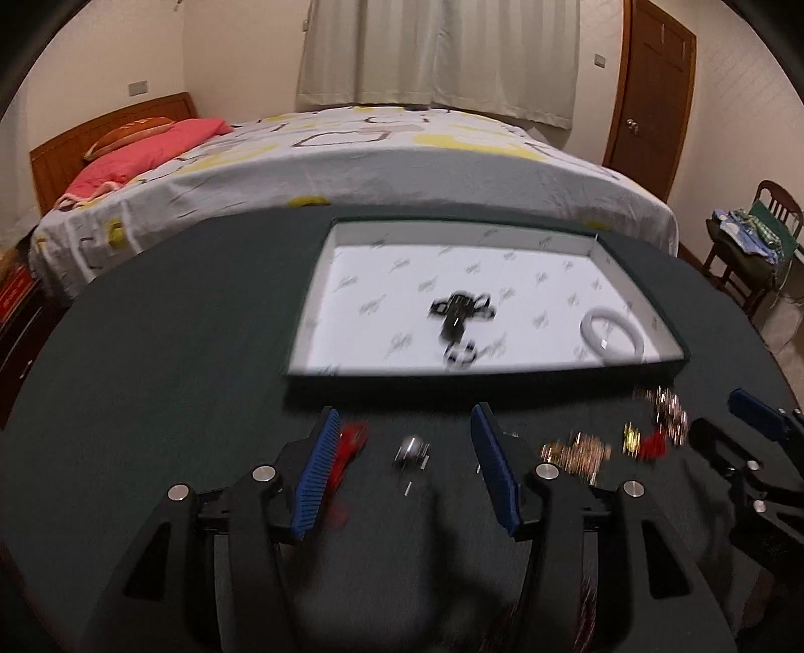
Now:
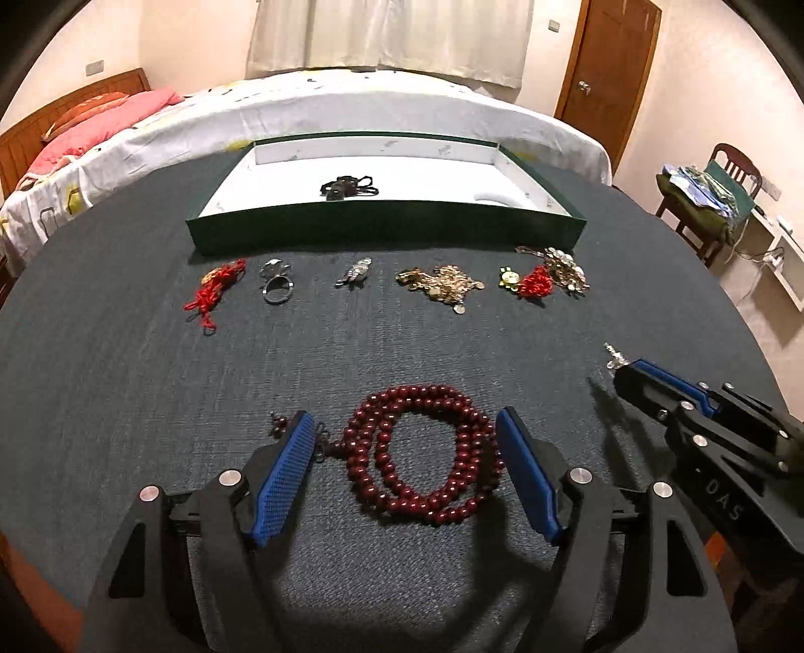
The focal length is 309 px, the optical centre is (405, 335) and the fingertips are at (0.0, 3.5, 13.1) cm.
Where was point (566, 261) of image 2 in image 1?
[673, 405]
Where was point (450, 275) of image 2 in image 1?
[583, 449]
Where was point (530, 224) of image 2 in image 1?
[645, 368]
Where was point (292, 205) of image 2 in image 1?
[412, 377]
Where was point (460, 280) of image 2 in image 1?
[592, 454]
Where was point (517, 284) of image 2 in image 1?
[637, 448]
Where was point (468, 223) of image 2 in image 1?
[594, 377]
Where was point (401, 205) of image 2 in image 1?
[535, 375]
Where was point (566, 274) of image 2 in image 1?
[674, 423]
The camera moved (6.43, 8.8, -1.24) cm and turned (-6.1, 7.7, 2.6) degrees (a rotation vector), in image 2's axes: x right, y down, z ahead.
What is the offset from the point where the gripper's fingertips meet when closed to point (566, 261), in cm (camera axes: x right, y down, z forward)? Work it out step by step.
In image 1: (673, 405)
Lens distortion: too large to triangulate
Depth by eye: about 21.1 cm
Right of the camera: about 12.4 cm
Down from the camera: about -5.7 cm
From the fingertips = (right, down, depth) - fingertips = (12.4, -5.7, 21.1) - (0.0, 3.5, 13.1) = (12.4, -9.2, 8.0) cm
Is that point where the fingertips would close? no
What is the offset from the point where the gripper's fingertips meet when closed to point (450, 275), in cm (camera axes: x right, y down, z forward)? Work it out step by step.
In image 1: (583, 449)
Lens distortion: too large to triangulate
Depth by eye: about 19.3 cm
Right of the camera: about 2.8 cm
Down from the camera: about -3.9 cm
From the fingertips = (right, down, depth) - fingertips = (2.8, -3.9, 19.3) - (0.0, 3.5, 13.1) = (2.8, -7.4, 6.2) cm
Is that point where the fingertips would close? no
